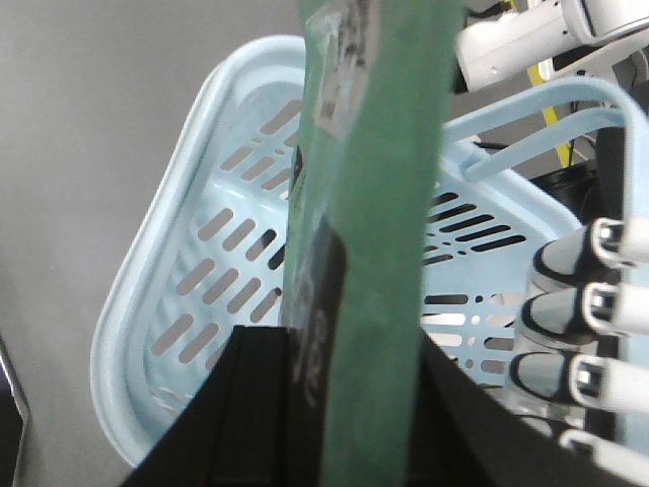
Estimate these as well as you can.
line length the spot at pixel (83, 122) to the pouch located at (375, 203): 1055 millimeters
the pouch located at (375, 203) z distance from camera: 67 millimeters
the spot at pixel (347, 255) / the spot at pixel (385, 216) distance: 9 millimeters
the spot at pixel (255, 414) depth: 82 millimeters
